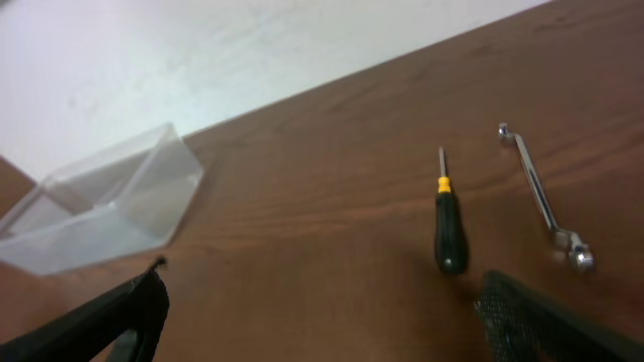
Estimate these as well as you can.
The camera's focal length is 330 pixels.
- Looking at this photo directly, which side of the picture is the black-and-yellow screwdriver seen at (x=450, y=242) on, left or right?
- right
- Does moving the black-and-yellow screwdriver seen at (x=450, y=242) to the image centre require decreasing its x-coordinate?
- yes
